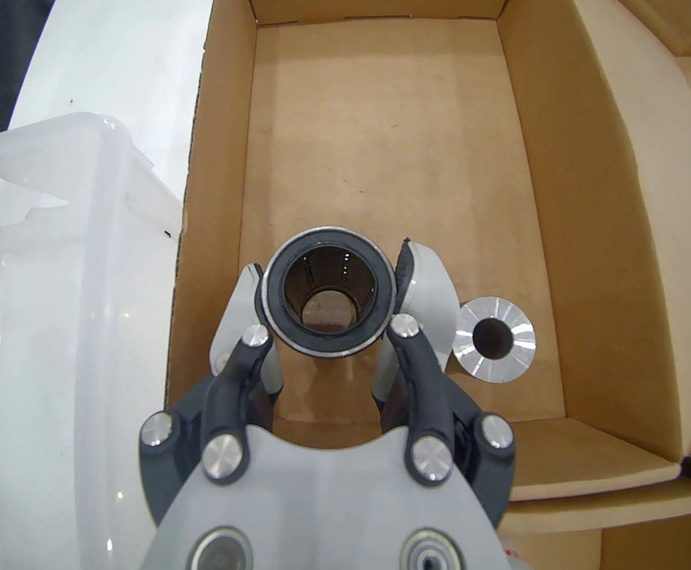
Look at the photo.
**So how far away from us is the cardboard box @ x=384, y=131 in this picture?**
19.6 centimetres

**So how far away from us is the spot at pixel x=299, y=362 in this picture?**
17.7 centimetres

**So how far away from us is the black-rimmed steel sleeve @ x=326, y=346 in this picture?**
10.5 centimetres

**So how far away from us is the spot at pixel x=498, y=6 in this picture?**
19.5 centimetres

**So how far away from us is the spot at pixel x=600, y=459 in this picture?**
11.7 centimetres

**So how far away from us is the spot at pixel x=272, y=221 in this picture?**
19.0 centimetres

